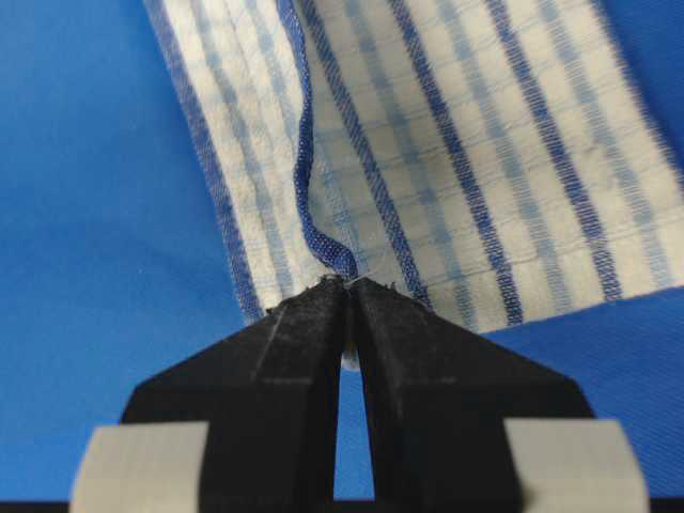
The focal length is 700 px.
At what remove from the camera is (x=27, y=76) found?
0.25 metres

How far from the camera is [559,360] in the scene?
0.668 feet

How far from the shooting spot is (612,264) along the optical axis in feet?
0.64

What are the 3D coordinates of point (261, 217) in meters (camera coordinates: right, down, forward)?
(-0.024, -0.016, 0.219)

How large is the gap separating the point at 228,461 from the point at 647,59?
175 mm

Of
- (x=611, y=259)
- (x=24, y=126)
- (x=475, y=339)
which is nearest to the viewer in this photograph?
(x=475, y=339)

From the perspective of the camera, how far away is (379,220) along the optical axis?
0.703 ft

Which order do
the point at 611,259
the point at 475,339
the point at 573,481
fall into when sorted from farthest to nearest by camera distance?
the point at 611,259 → the point at 475,339 → the point at 573,481

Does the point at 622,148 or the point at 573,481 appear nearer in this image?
the point at 573,481

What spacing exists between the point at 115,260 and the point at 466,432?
18.4cm

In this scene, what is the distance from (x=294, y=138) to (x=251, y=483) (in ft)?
0.50

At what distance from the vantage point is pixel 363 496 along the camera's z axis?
21.7 cm

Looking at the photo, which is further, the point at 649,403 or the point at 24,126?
the point at 24,126

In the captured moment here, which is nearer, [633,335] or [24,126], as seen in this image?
[633,335]

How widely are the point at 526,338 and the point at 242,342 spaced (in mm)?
124

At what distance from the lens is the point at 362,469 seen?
21.7cm

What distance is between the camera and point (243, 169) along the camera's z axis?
0.22 m

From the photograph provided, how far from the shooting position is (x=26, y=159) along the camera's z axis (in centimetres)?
24.6

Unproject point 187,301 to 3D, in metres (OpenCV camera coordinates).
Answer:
(-0.050, 0.012, 0.229)

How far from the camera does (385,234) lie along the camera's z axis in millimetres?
214

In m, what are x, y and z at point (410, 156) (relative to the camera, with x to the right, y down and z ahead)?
(0.022, -0.034, 0.213)

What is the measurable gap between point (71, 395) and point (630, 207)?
0.19 m

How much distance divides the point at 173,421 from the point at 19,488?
20.2 centimetres
